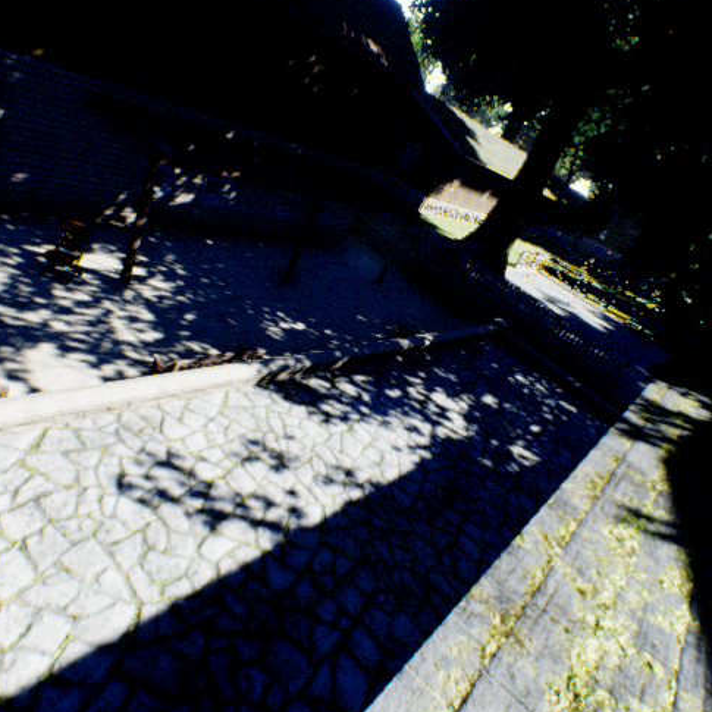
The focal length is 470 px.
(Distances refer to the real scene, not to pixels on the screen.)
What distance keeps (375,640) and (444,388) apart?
6474 millimetres

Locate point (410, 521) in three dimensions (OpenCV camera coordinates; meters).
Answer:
(0.83, 2.45, 7.10)

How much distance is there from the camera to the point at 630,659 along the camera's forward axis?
2424 millimetres

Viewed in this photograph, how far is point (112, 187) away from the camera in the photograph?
1260cm

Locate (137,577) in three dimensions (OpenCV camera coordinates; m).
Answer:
(-2.16, 2.19, 4.95)

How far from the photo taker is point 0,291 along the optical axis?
908 centimetres

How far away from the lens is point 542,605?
261cm

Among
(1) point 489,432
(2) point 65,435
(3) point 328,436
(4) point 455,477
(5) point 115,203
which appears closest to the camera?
(2) point 65,435

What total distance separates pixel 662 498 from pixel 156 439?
5840 mm

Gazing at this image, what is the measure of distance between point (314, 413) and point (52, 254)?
6.36 m

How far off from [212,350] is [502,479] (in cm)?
654

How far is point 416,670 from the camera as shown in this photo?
82.4 inches

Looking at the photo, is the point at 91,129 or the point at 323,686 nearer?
the point at 323,686

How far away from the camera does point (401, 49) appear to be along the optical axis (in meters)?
16.7

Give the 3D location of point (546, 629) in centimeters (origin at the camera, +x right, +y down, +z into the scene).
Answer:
(100, 141, 247)

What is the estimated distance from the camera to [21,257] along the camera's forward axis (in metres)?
10.2

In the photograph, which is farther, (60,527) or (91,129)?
(91,129)

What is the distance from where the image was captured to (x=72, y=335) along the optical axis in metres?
8.91

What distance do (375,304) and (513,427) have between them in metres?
7.18

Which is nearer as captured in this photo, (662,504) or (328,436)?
(662,504)

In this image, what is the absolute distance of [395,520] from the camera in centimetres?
701

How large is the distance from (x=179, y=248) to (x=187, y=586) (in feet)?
34.9

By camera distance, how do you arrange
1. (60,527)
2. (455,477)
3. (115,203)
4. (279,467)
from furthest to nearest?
1. (115,203)
2. (455,477)
3. (279,467)
4. (60,527)
